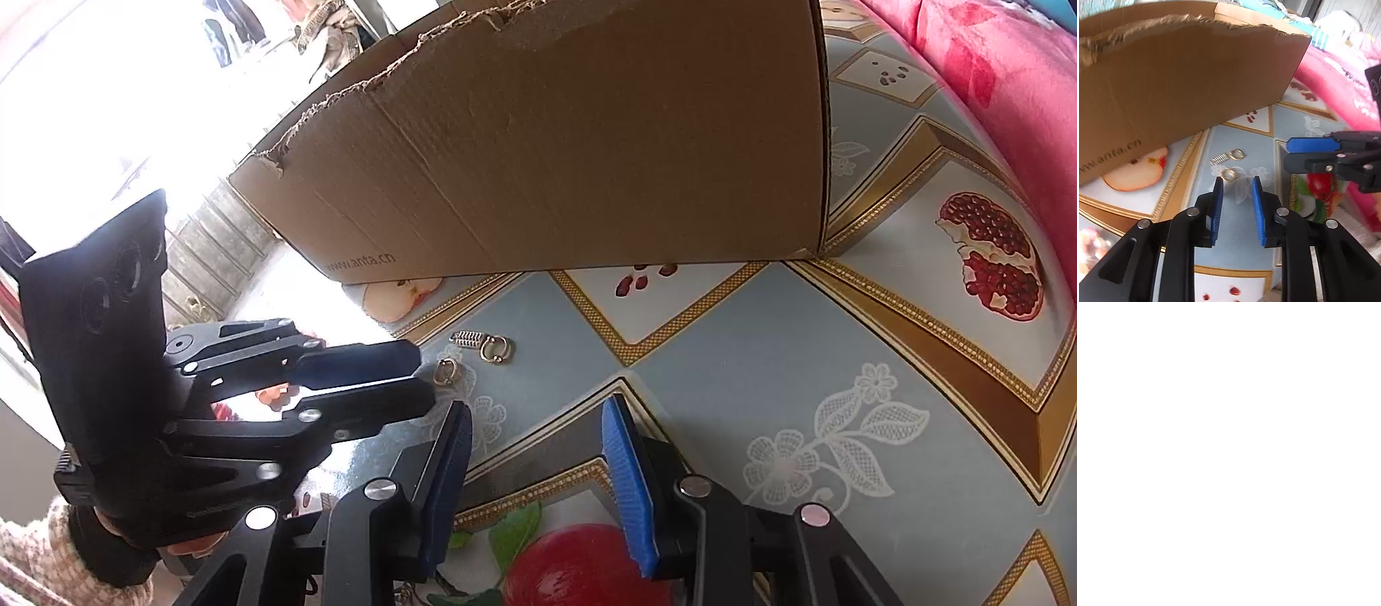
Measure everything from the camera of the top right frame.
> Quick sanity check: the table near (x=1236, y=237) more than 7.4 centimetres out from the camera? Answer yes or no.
yes
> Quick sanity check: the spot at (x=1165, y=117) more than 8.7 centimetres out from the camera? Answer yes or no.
yes
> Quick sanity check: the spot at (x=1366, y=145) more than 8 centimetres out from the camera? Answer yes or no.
yes
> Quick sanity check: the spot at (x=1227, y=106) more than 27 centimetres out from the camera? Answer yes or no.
no
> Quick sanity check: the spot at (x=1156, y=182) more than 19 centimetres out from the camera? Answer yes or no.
no
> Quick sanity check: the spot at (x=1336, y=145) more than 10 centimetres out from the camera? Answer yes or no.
yes
